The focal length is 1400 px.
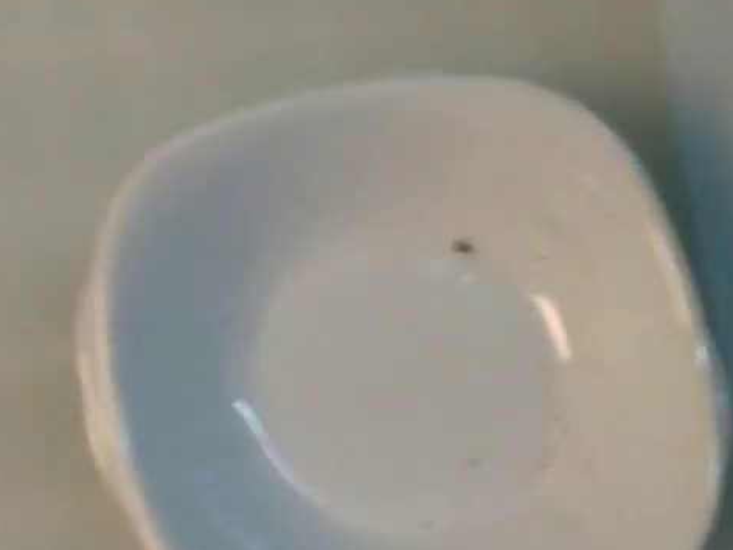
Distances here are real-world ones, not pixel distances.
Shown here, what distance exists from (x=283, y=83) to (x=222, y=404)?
0.103 m

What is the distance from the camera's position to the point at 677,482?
0.941 feet

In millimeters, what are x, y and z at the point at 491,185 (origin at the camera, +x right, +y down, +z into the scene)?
(28, -20, 311)

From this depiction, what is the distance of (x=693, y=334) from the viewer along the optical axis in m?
0.291

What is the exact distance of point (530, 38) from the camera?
1.234 feet

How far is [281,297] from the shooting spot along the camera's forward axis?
1.017 ft

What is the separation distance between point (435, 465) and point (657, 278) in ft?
0.208

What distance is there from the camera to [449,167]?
1.015 ft

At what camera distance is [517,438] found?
0.309 m

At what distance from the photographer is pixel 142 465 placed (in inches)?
11.14

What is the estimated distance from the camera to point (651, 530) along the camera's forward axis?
287mm

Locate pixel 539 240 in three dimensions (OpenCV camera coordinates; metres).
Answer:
(0.039, -0.008, 0.313)

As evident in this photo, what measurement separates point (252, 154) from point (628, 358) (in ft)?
0.300

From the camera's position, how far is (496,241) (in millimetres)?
316

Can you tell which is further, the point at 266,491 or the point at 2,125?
the point at 2,125

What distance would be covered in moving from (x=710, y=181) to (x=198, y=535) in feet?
0.539

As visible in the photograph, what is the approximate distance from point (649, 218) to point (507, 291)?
3.8 cm

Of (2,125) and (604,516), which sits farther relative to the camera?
(2,125)

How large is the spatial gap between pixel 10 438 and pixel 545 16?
176 mm

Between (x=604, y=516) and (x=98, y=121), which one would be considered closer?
(x=604, y=516)

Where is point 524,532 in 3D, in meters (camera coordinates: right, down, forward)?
(0.034, 0.056, 0.300)
